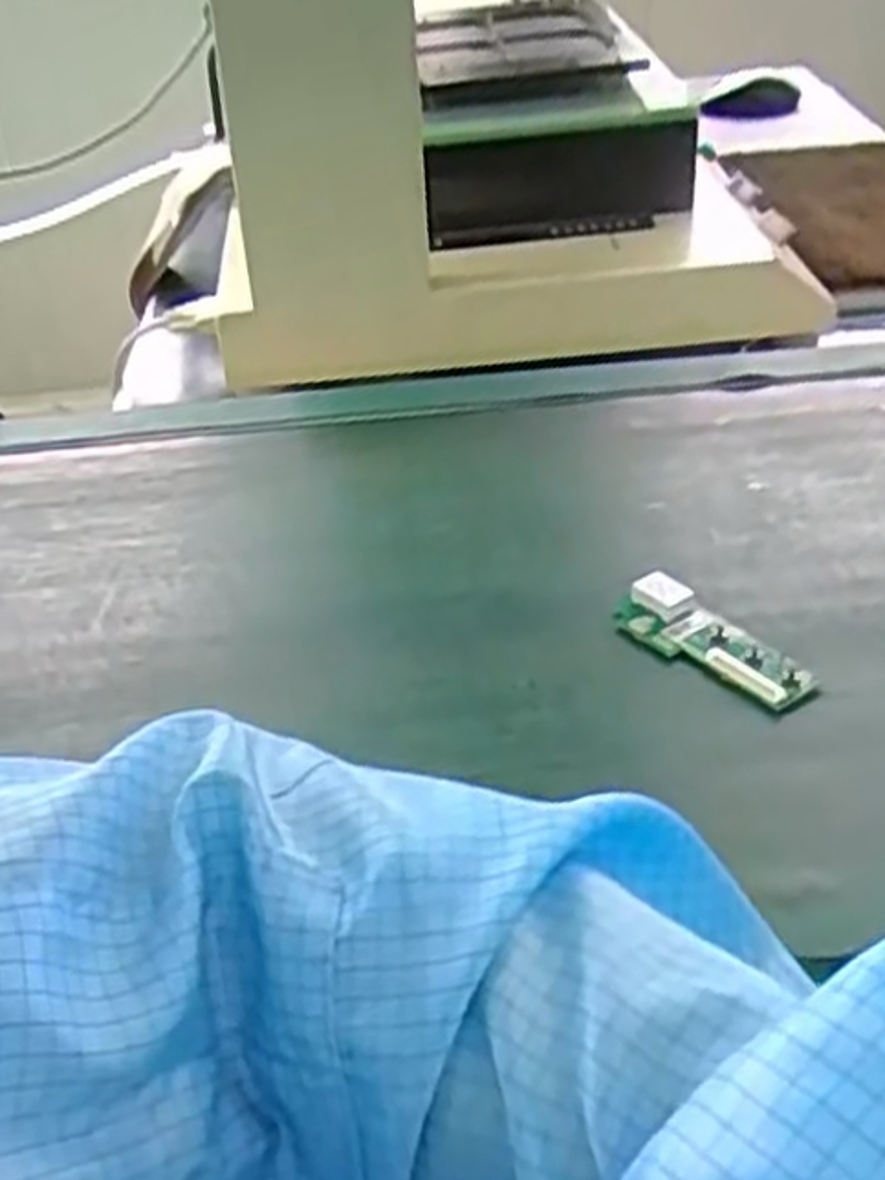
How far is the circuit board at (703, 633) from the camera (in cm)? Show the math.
Opposite edges: (629, 590), (807, 699)
Actual span ≈ 9.6 cm
Span in pixels = √((807 - 629)² + (699 - 590)²) = 209 px
Focal length ≈ 1280 px
Distance from the camera = focal length · actual span / span in pixels = 1280 · 9.6 / 209 = 58.8 cm
